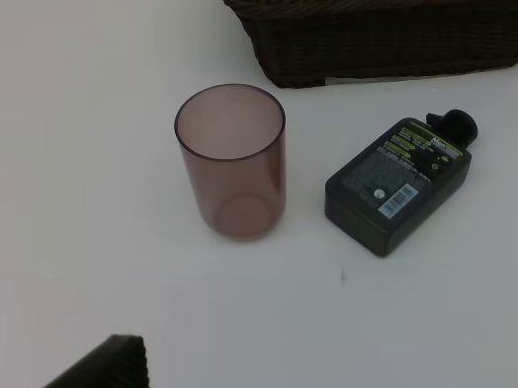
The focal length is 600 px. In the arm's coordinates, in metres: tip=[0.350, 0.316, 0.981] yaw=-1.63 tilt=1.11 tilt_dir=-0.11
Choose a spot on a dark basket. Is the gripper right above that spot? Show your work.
Dark basket: at (395, 35)
Going straight down, the gripper lands: below the picture
Error right in the picture ≈ 0.077 m
Error up in the picture ≈ 0.373 m
Picture right, in the arm's axes = (cos(yaw), sin(yaw)) = (cos(-1.63), sin(-1.63)) = (-0.059, -0.998)
Picture up, in the arm's axes = (-sin(yaw), cos(yaw)) = (0.998, -0.059)
Move = error right * picture right + error up * picture up = 0.077 * (-0.059, -0.998) + 0.373 * (0.998, -0.059) = (0.368, -0.099) m
Target = tip + move = (0.350, 0.316) + (0.368, -0.099) = (0.718, 0.217) m
Length of the move = sqrt(0.368^2 + (-0.099)^2) = 0.381 m
Lined up (within 0.02 m)? 0.381 >= 0.02, so no
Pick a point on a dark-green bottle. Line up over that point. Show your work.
Dark-green bottle: at (397, 184)
Going straight down, the gripper lands: below the picture
Error right in the picture ≈ 0.071 m
Error up in the picture ≈ 0.234 m
Picture right, in the arm's axes = (cos(yaw), sin(yaw)) = (cos(-1.63), sin(-1.63)) = (-0.059, -0.998)
Picture up, in the arm's axes = (-sin(yaw), cos(yaw)) = (0.998, -0.059)
Move = error right * picture right + error up * picture up = 0.071 * (-0.059, -0.998) + 0.234 * (0.998, -0.059) = (0.229, -0.085) m
Target = tip + move = (0.350, 0.316) + (0.229, -0.085) = (0.579, 0.231) m
Length of the move = sqrt(0.229^2 + (-0.085)^2) = 0.244 m
Lined up to begin with (within 0.02 m)? 0.244 >= 0.02, so no
